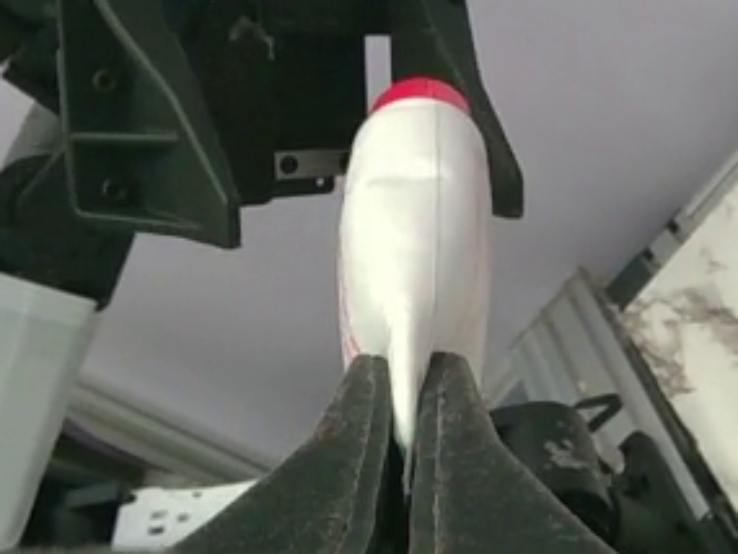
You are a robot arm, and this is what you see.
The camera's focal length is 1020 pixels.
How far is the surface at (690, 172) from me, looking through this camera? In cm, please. 78 cm from the camera.
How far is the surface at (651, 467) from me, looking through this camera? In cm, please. 63 cm from the camera.
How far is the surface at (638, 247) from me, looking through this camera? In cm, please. 81 cm from the camera.
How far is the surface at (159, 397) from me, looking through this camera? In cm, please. 86 cm from the camera.
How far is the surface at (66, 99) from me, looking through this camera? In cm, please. 28 cm from the camera.
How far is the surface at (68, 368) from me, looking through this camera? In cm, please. 46 cm from the camera.
